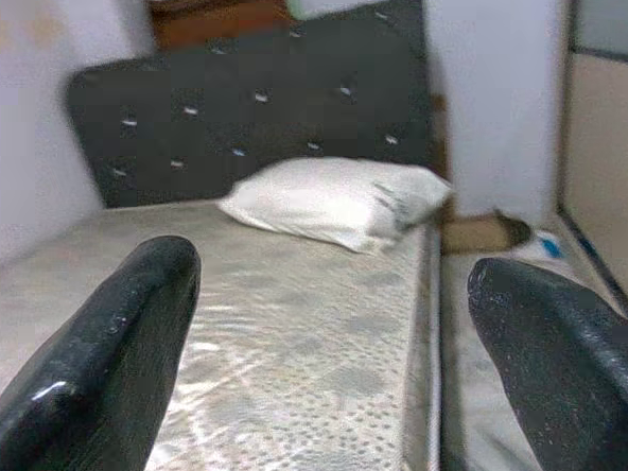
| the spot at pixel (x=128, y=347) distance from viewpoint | 6.6 centimeters |
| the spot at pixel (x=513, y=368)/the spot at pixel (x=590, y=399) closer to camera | The spot at pixel (x=590, y=399) |
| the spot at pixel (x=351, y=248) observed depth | 105.5 centimeters |
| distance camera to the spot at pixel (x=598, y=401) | 6.2 centimeters |
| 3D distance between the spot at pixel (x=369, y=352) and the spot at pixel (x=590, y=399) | 66.1 centimeters |
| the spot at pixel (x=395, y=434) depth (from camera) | 55.2 centimeters |
